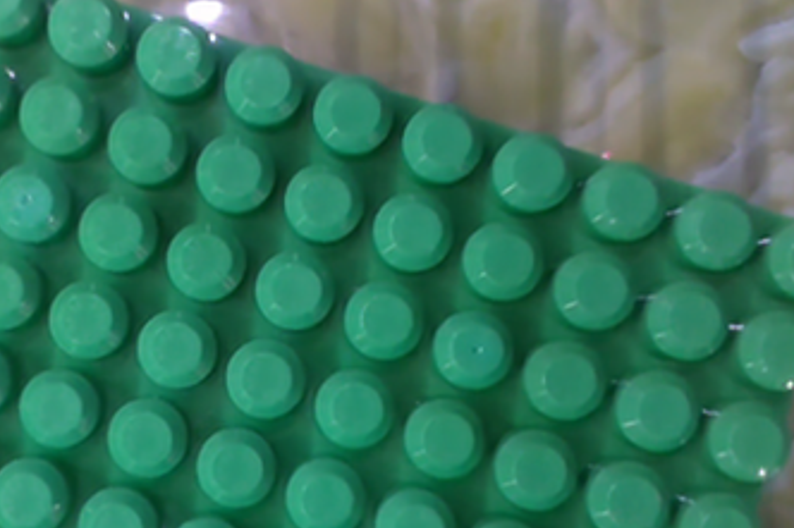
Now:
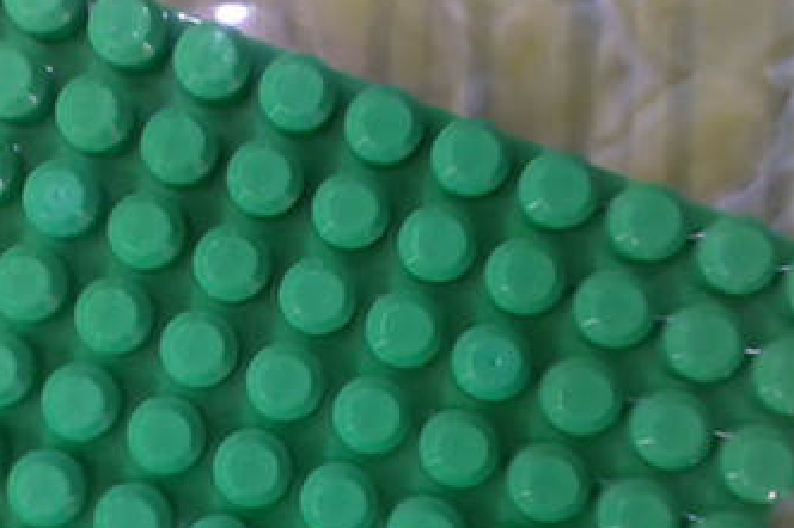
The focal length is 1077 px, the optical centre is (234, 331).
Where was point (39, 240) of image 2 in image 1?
[10, 246]
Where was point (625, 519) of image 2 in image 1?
[615, 504]
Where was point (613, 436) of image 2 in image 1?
[599, 419]
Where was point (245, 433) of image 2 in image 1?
[227, 433]
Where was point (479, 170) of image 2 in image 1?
[451, 156]
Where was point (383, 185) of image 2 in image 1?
[356, 175]
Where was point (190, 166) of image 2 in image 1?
[158, 165]
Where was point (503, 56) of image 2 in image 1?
[473, 40]
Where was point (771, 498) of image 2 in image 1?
[761, 476]
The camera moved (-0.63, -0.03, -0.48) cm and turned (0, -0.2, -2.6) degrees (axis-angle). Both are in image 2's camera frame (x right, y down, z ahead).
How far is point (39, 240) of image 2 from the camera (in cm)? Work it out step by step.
Match in image 1: (10, 246)
Lens distortion: small
Corrected for the turn = (10, 246) rotated by (0, 0.2, 2.6) degrees = (18, 236)
Parallax in x = 18 - 39 = -21 px
Pixels from centre = 18 - 234 = -216 px
Depth = (focal length · move right - pixels from centre · move ahead) / parallax = (1077 · (-0.63) - (-216) · (-0.48)) / (-21) = (-678.51 - 103.68) / (-21) = -782.19 / (-21) = 37.2 cm
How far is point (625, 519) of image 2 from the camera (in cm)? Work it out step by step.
Match in image 1: (615, 504)
Lens distortion: small
Corrected for the turn = (615, 504) rotated by (0, 0.2, 2.6) degrees = (611, 521)
Parallax in x = 611 - 625 = -14 px
Pixels from centre = 611 - 234 = 377 px
Depth = (focal length · move right - pixels from centre · move ahead) / parallax = (1077 · (-0.63) - 377 · (-0.48)) / (-14) = (-678.51 - (-180.96)) / (-14) = -497.55 / (-14) = 35.5 cm
